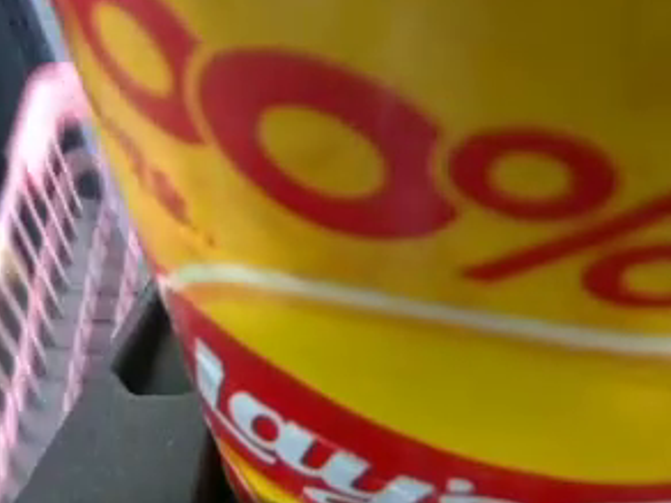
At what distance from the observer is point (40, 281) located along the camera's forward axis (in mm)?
456

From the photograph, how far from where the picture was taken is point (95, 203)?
20.14 inches

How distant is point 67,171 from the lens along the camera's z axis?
487mm

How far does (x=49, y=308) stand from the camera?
1.529 feet

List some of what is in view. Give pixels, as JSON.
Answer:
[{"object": "chip can", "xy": [545, 132]}]

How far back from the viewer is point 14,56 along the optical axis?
1.752 feet

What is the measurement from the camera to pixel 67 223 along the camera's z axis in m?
0.495
